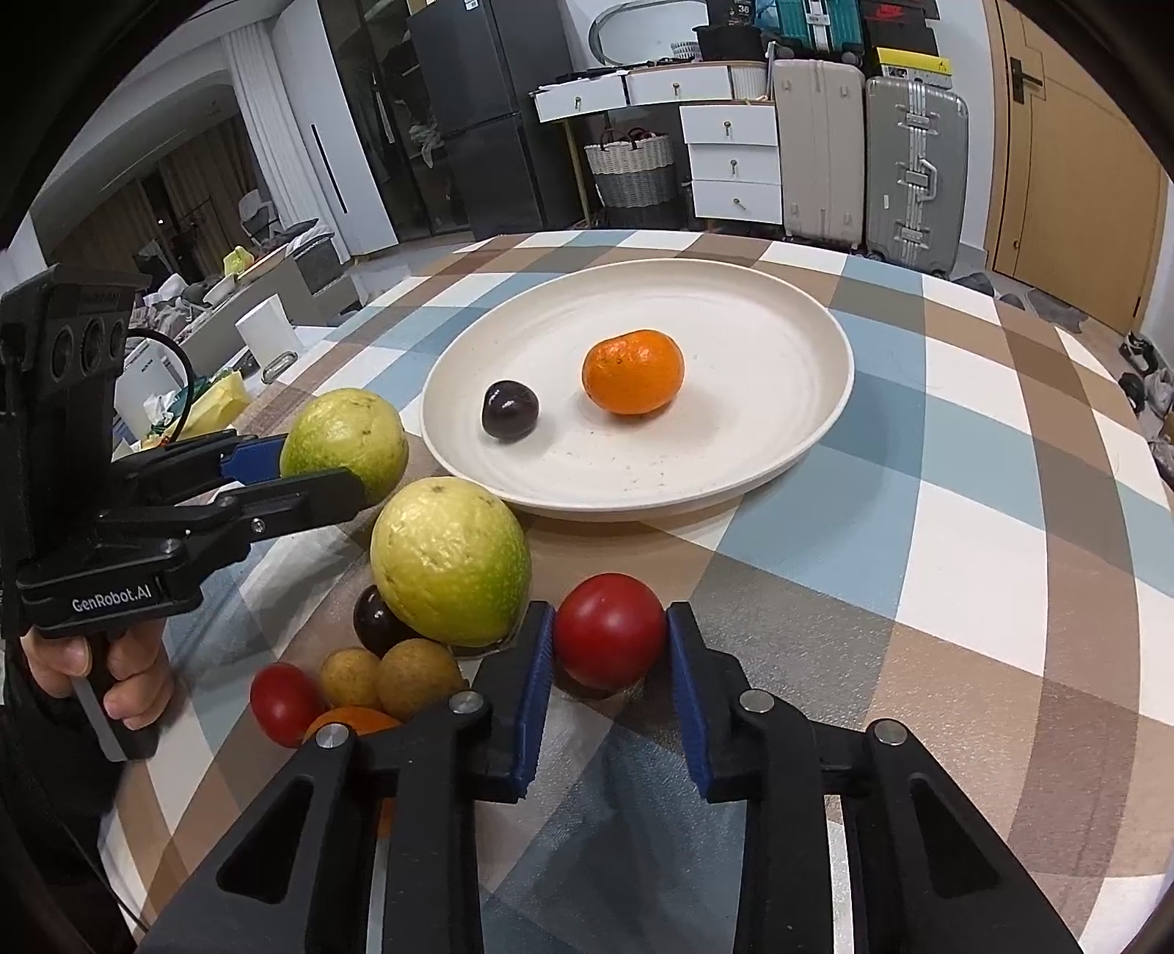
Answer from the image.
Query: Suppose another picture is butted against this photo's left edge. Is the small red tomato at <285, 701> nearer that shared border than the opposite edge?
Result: Yes
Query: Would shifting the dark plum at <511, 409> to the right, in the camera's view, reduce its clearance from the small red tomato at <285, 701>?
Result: No
